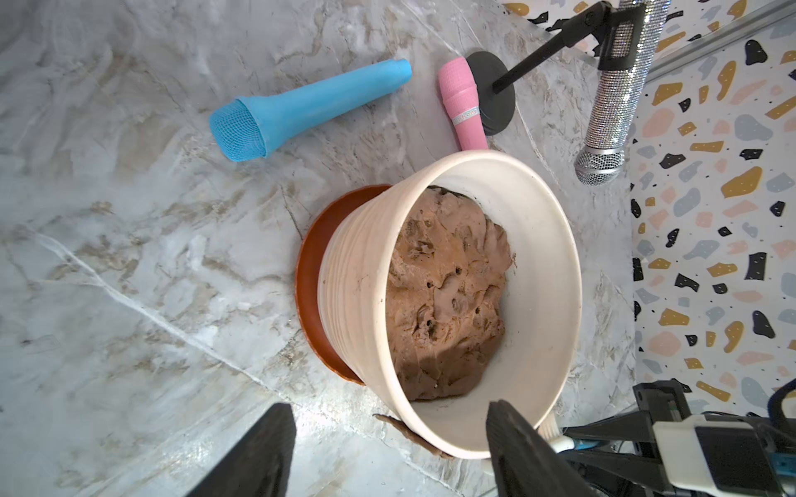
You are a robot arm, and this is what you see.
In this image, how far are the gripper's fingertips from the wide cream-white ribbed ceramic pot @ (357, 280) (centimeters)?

It's 9.4 cm.

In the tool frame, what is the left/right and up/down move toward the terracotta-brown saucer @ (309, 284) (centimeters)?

The gripper should go 8.7 cm to the left and 6.8 cm down.

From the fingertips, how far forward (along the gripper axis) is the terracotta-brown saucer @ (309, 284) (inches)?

The terracotta-brown saucer @ (309, 284): 7.5 in.

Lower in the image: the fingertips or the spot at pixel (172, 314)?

The fingertips are lower in the image.

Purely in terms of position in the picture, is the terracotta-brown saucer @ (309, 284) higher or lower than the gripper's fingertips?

In the picture, the terracotta-brown saucer @ (309, 284) appears higher than the gripper's fingertips.

